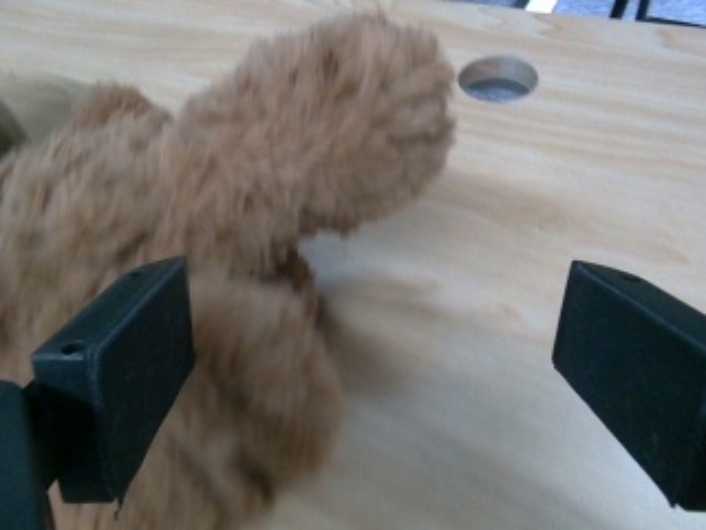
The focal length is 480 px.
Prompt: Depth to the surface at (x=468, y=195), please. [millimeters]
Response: 266 mm

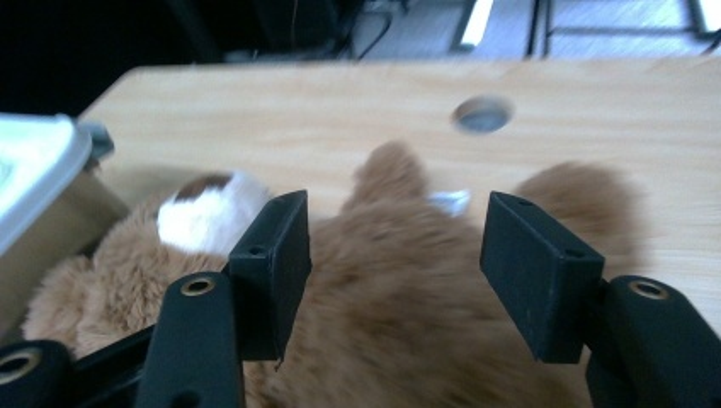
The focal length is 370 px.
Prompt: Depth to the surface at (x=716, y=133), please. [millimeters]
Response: 252 mm

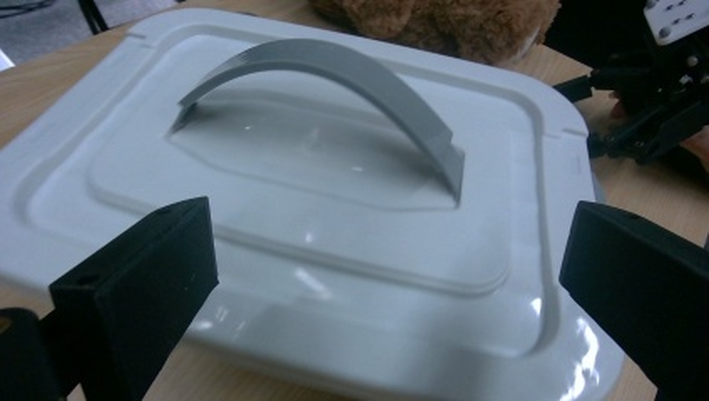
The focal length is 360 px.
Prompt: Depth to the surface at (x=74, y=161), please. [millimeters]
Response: 156 mm

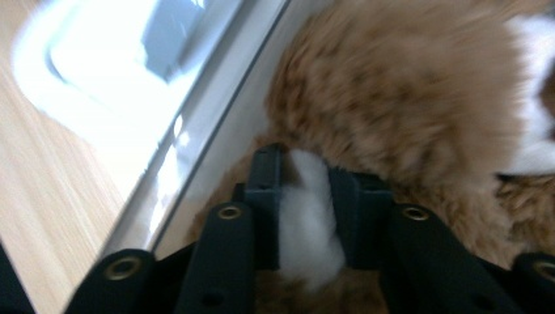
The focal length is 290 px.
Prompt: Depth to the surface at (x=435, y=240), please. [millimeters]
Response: 62 mm

